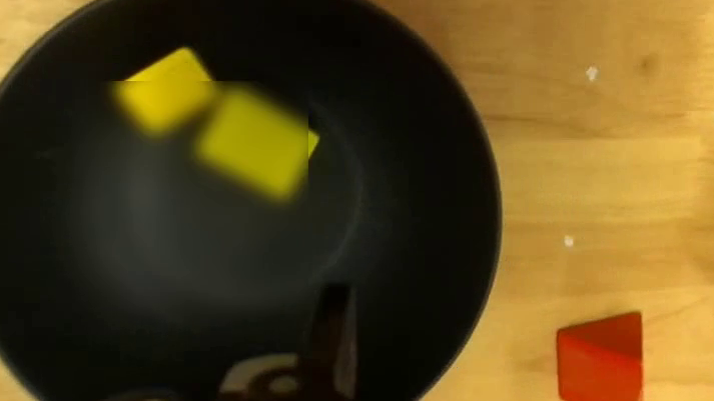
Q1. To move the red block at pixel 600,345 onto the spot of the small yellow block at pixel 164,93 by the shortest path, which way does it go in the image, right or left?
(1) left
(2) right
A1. 1

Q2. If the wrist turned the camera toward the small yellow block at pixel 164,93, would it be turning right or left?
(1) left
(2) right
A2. 1

